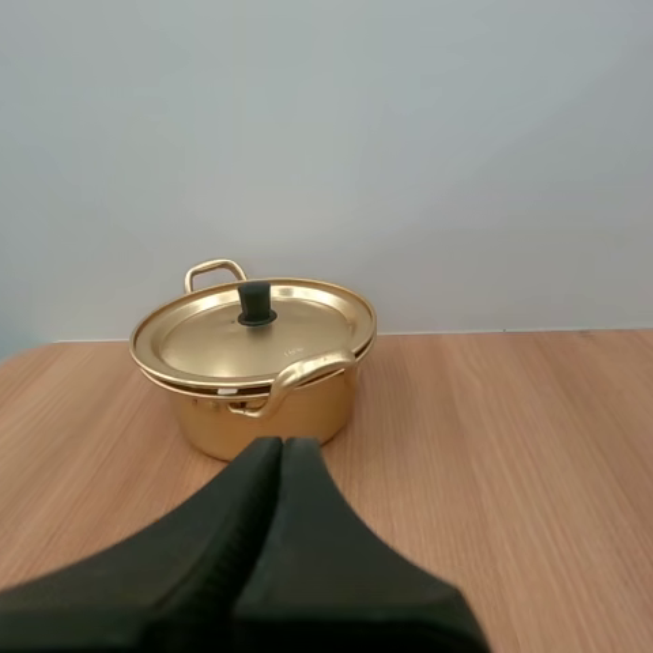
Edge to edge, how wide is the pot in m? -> About 0.156 metres
